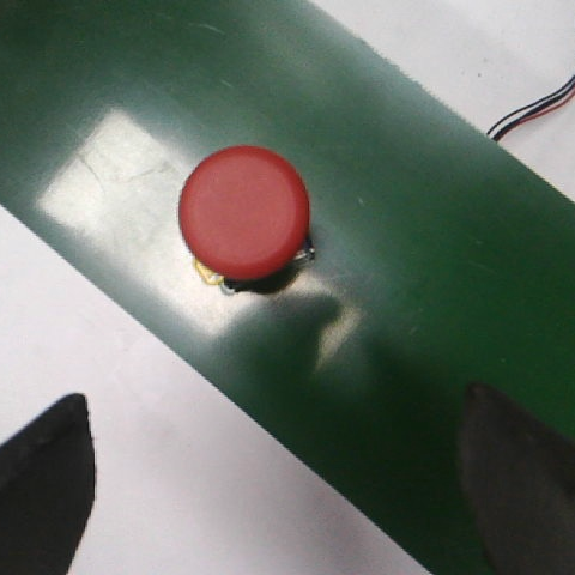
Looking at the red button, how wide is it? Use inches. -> 1.3
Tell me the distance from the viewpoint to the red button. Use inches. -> 5.9
